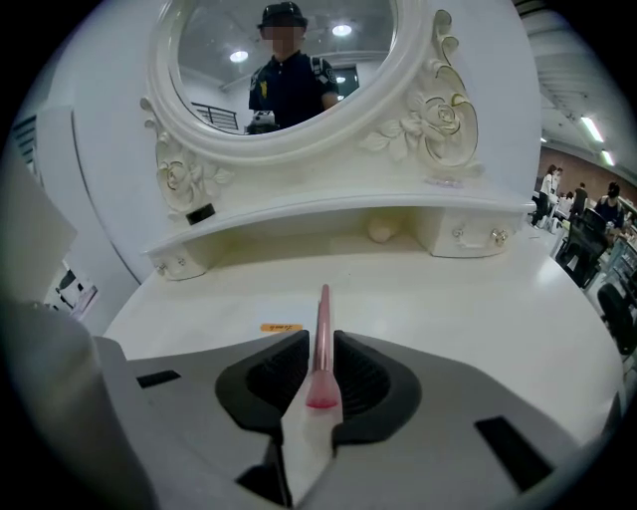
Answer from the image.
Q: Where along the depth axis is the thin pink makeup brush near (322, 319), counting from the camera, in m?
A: The camera is 0.135 metres from the thin pink makeup brush near (322, 319).
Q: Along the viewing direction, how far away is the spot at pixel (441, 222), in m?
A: 0.148 metres from the camera.
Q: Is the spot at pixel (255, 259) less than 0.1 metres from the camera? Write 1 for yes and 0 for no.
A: 0
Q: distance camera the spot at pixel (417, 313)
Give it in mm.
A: I'd estimate 124 millimetres.
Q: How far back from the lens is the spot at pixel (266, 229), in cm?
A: Depth: 29.8 centimetres.
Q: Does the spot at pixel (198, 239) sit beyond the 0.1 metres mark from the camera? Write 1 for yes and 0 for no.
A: 1
